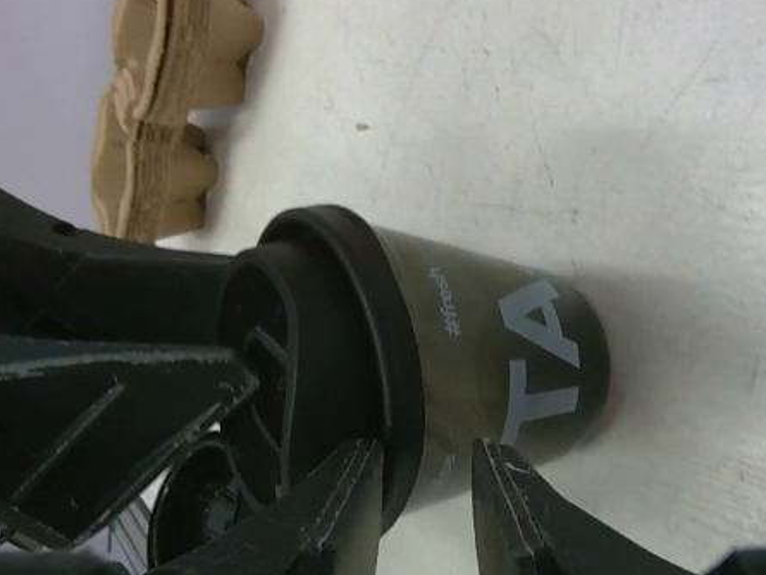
Distance from the end of the fingers to the brown cup carrier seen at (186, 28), please. Measure in cm.
32.3cm
